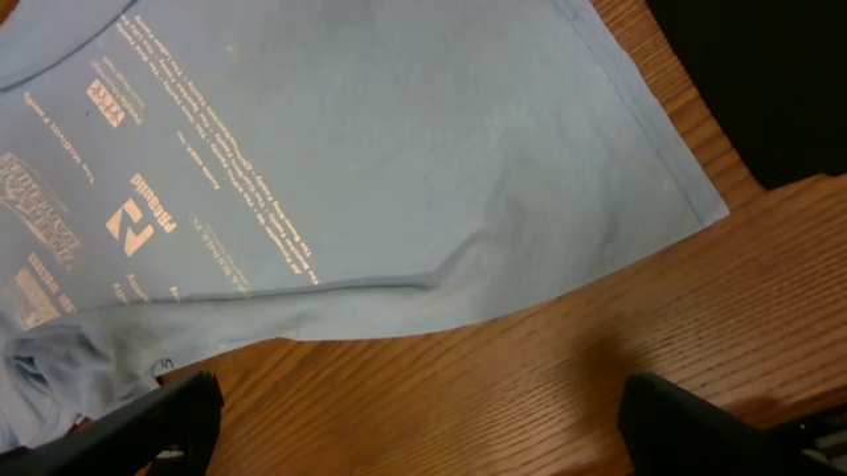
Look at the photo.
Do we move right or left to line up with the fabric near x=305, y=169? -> left
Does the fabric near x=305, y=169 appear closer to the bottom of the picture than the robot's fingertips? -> nope
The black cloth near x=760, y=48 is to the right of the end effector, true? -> yep
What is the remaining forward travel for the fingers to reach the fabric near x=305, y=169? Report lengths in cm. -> around 23.5 cm
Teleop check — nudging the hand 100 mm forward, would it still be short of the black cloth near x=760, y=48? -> yep
